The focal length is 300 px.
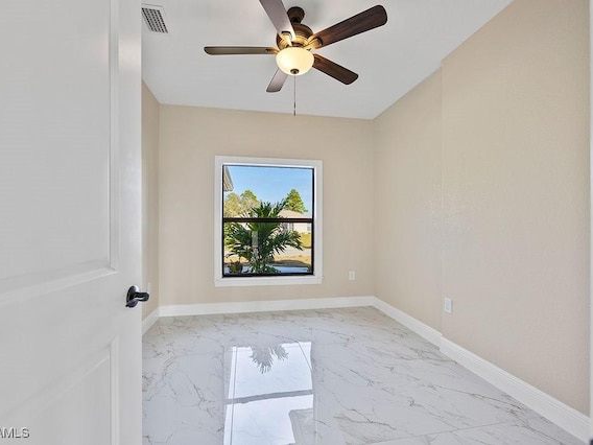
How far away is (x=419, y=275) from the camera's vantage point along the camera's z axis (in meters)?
3.12

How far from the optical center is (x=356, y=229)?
13.4 feet

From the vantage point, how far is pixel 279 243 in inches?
159

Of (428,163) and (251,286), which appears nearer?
(428,163)

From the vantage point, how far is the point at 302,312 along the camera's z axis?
3764 millimetres

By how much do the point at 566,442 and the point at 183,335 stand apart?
2866 mm

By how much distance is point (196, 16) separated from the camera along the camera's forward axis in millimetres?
2083

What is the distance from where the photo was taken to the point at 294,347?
2729mm

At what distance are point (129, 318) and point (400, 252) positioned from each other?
3065mm

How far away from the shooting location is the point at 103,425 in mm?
768

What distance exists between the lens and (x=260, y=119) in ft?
12.5

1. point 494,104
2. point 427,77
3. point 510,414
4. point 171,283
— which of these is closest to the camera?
point 510,414

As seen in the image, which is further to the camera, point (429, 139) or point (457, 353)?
point (429, 139)

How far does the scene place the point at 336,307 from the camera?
397 cm

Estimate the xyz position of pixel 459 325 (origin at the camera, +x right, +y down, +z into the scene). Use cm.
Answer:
(131, 82, 245)

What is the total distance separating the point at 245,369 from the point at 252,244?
1.85 metres

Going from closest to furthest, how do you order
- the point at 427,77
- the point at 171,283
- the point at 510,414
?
1. the point at 510,414
2. the point at 427,77
3. the point at 171,283

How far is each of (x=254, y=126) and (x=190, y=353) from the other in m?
2.66

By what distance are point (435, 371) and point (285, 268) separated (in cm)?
216

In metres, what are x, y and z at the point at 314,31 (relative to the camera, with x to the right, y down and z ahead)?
(0.14, -1.44, 2.28)

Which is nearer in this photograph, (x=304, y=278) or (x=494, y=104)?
(x=494, y=104)

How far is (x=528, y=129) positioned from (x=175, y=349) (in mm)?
3117

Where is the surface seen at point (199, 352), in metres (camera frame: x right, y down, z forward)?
(-0.84, 1.12, 2.59)
